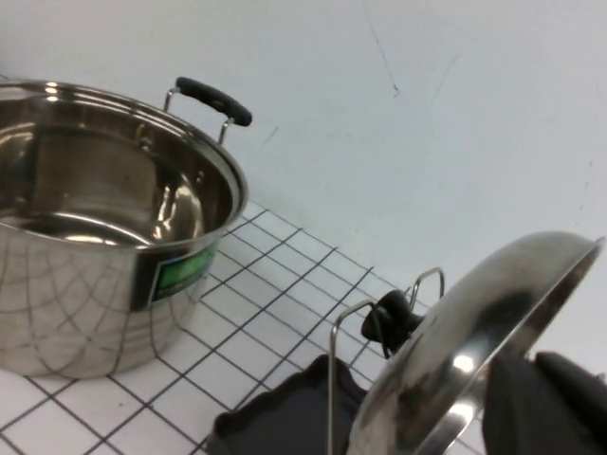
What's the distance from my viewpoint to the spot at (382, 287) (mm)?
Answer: 637 mm
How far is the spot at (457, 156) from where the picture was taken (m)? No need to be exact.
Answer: 0.57 m
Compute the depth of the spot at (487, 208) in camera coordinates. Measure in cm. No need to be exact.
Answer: 57 cm
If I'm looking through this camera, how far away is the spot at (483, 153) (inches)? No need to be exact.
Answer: 22 in
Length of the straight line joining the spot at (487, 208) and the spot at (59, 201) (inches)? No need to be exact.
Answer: 16 in
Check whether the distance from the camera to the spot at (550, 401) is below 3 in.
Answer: No
